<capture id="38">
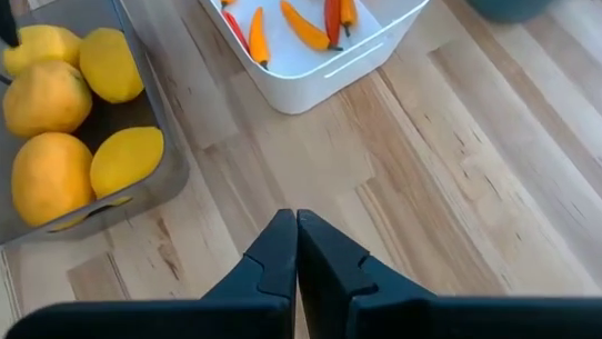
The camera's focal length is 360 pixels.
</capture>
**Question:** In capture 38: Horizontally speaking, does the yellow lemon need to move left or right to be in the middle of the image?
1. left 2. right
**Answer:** 2. right

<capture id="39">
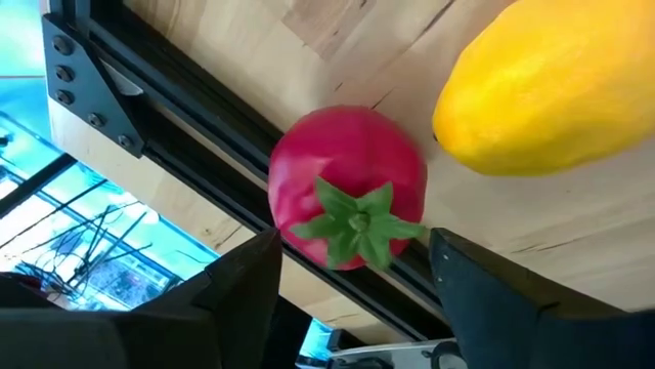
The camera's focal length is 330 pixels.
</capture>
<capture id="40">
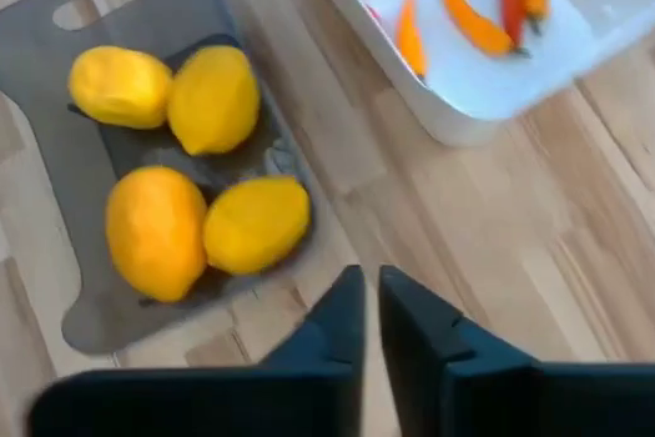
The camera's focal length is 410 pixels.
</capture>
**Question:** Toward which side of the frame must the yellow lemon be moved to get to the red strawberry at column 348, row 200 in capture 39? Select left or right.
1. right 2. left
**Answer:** 2. left

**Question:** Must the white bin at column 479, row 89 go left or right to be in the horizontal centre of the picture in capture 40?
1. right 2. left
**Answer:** 2. left

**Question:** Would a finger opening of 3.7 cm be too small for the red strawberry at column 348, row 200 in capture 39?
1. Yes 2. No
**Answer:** 1. Yes

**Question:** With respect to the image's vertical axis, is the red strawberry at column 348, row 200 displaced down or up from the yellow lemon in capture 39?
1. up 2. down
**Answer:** 2. down

